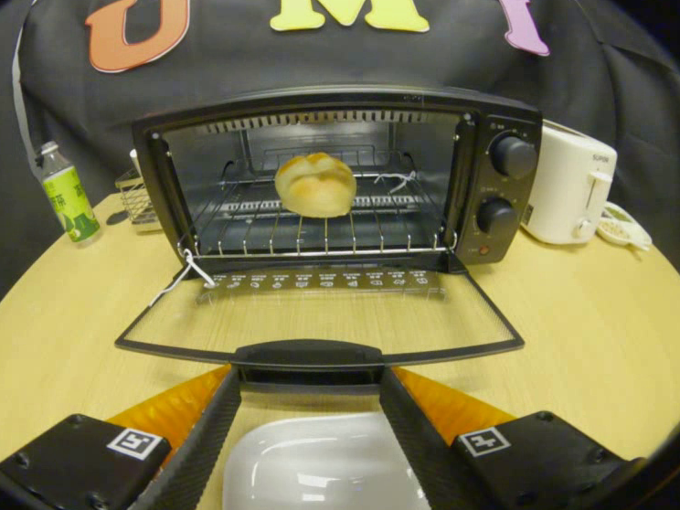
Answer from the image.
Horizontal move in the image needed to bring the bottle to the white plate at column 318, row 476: right.
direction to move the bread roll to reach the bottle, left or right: left
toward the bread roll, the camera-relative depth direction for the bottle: closer
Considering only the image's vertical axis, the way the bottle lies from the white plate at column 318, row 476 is up.
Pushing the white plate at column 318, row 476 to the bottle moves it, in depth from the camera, farther
